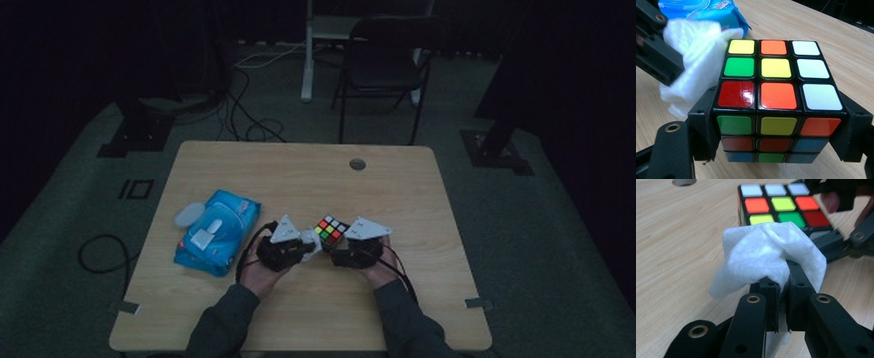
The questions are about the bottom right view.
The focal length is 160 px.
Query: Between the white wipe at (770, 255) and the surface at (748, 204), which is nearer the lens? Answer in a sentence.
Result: When the surface at (748, 204) and the white wipe at (770, 255) are compared by distance to the camera, the closer is the white wipe at (770, 255).
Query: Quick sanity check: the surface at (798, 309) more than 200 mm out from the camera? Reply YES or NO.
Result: NO
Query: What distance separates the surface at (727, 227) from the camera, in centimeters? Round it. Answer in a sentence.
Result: The distance from the camera to the surface at (727, 227) is 26 cm.
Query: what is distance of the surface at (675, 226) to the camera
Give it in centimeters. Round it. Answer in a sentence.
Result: The distance from the camera to the surface at (675, 226) is 26 cm.
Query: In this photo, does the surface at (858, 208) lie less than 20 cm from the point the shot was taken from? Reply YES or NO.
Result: NO
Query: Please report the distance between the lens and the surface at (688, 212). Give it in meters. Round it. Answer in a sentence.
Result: The distance between the lens and the surface at (688, 212) is 0.28 m.
